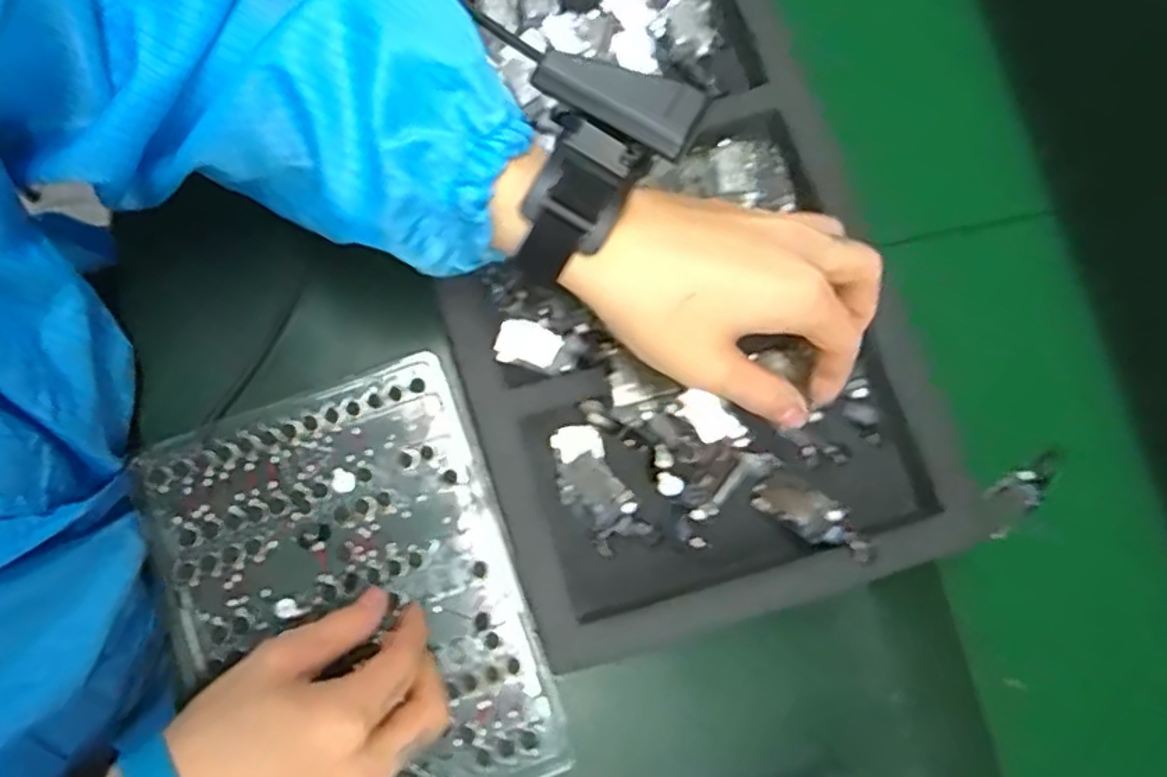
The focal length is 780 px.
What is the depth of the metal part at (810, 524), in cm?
37.8
